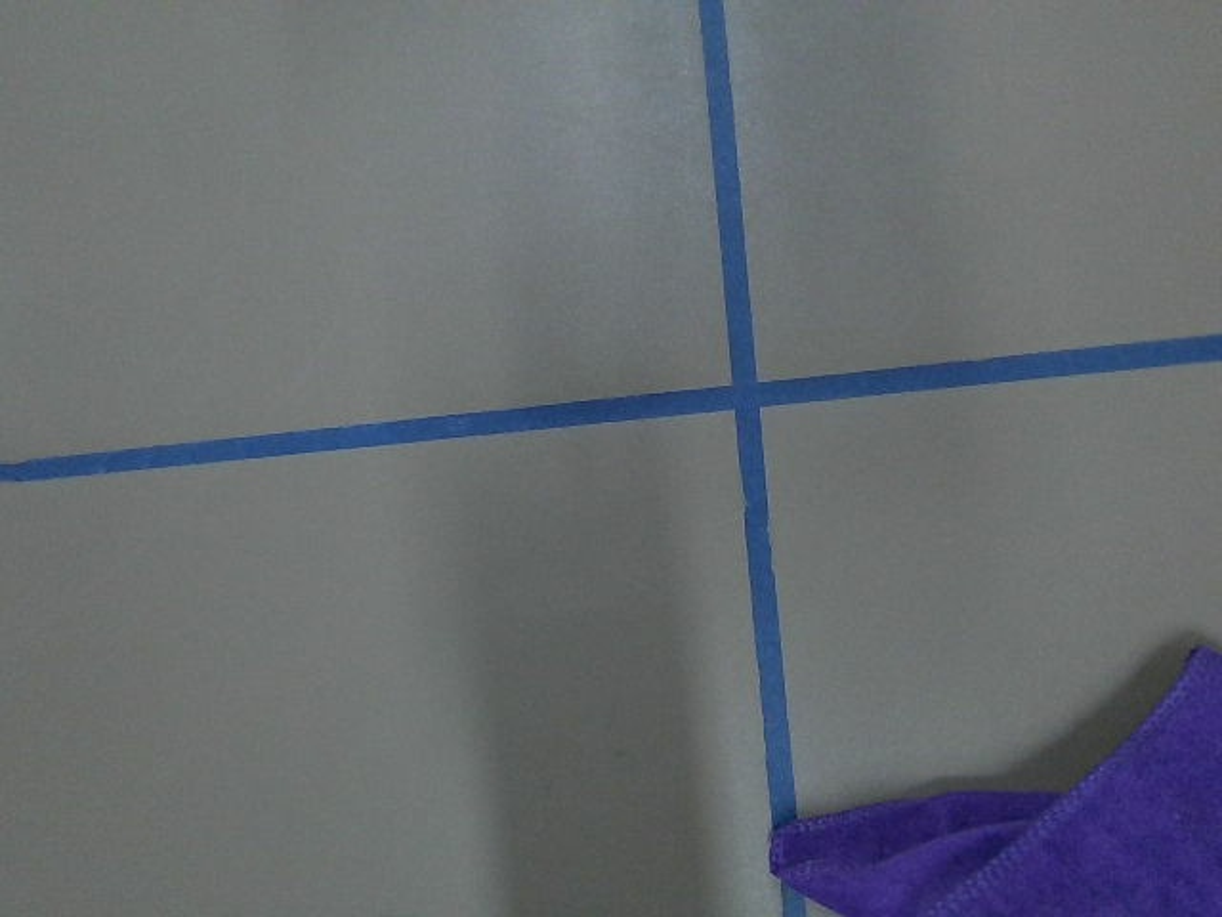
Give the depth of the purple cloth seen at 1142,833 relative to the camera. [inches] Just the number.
12.2
